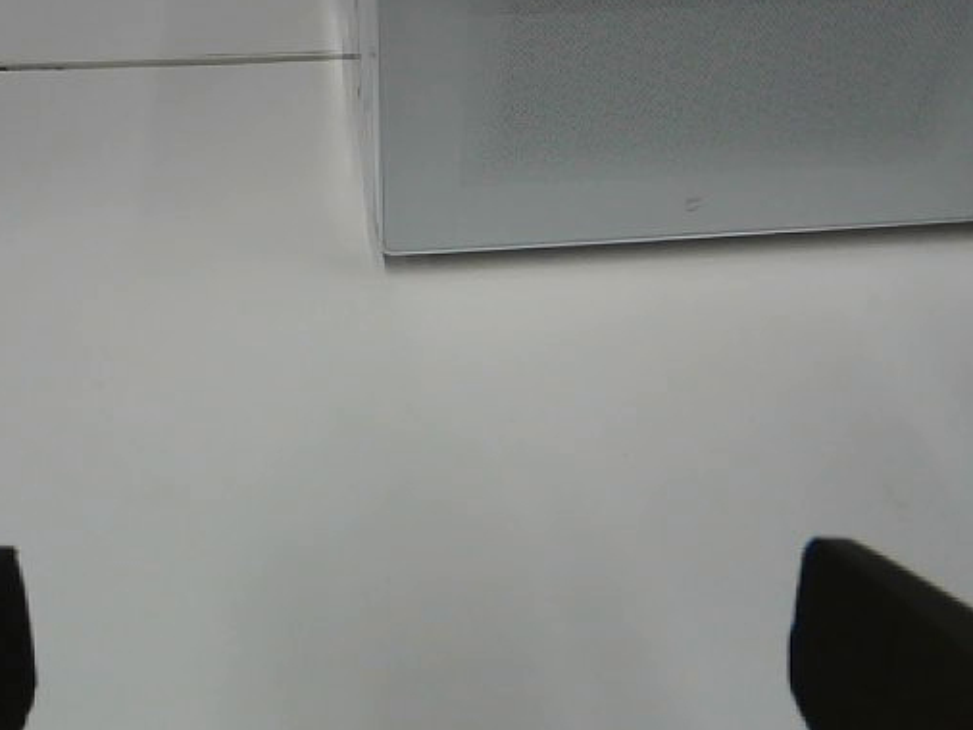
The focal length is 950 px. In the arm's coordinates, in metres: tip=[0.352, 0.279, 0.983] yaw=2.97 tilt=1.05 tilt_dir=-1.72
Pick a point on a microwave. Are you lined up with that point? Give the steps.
Microwave: pixel (560, 95)
Where the gripper would land, going straight down: below the picture
Gap right in the picture ≈ 0.064 m
Gap up in the picture ≈ 0.315 m
Picture right, in the arm's axes = (cos(yaw), sin(yaw)) = (cos(2.97), sin(2.97)) = (-0.985, 0.171)
Picture up, in the arm's axes = (-sin(yaw), cos(yaw)) = (-0.171, -0.985)
Move = gap right * picture right + gap up * picture up = 0.064 * (-0.985, 0.171) + 0.315 * (-0.171, -0.985) = (-0.117, -0.299) m
Goal = tip + move = (0.352, 0.279) + (-0.117, -0.299) = (0.235, -0.020) m
Distance to move = sqrt((-0.117)^2 + (-0.299)^2) = 0.321 m
Lined up (within 0.02 m)? 0.321 >= 0.02, so no
